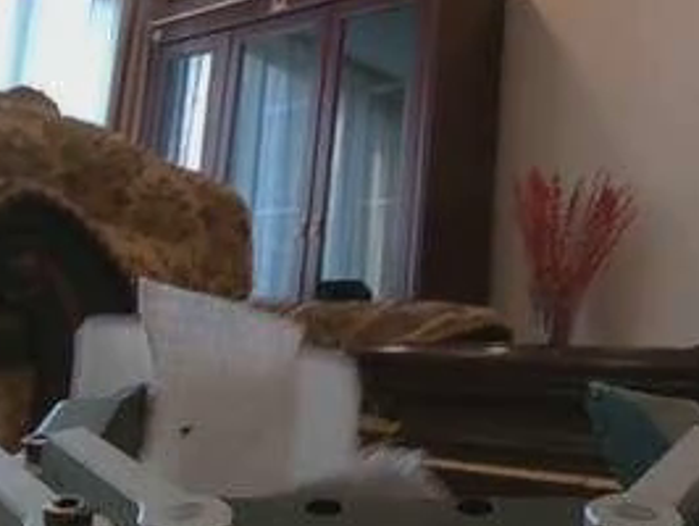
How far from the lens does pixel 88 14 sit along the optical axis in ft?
14.140

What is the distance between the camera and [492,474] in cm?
94.6

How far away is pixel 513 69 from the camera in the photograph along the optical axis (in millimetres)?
3721

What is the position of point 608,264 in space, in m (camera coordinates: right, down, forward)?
(0.828, 0.000, 3.336)

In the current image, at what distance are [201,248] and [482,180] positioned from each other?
62.48 inches

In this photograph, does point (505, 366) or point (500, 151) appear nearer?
point (505, 366)

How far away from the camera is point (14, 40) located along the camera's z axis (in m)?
4.043

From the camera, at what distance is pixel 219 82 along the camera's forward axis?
4.153 meters

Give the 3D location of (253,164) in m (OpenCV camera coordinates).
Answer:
(-0.376, -0.387, 3.993)

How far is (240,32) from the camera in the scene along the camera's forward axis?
410.8 cm

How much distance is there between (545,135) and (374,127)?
595 millimetres

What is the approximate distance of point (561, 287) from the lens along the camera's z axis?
10.624 feet

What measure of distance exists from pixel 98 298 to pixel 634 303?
90.79 inches

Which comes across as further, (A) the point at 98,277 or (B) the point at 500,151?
(B) the point at 500,151

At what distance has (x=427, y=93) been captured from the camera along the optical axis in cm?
339.9

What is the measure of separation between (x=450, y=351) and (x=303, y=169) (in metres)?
2.817
